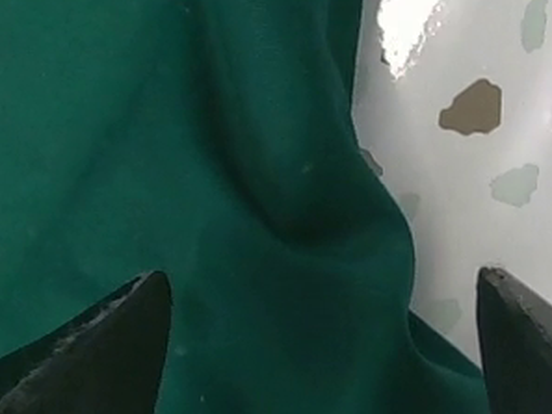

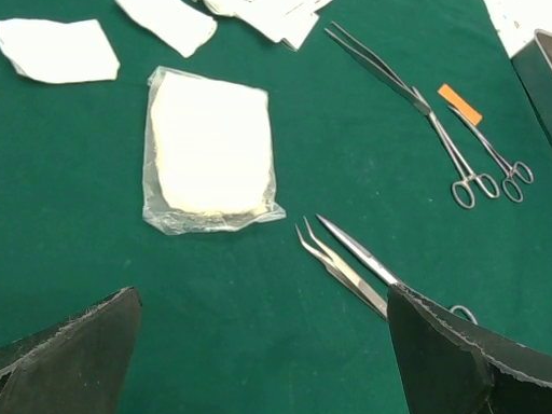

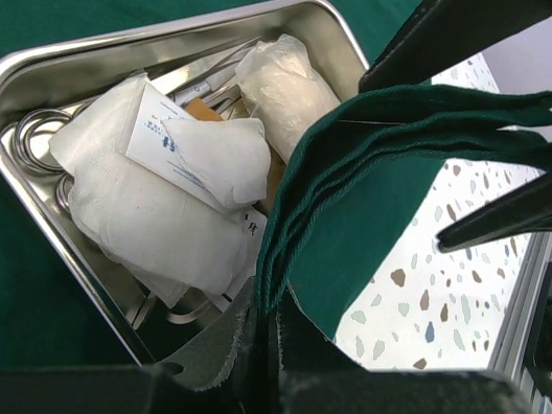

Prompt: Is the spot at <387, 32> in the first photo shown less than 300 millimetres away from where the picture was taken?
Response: yep

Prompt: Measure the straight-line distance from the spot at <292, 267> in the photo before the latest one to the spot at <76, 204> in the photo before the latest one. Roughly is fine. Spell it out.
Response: one hundred forty millimetres

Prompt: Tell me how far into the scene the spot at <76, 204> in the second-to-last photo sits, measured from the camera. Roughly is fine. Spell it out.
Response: two hundred forty-four millimetres

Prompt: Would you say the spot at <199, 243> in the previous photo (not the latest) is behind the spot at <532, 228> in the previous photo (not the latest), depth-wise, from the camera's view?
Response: nope

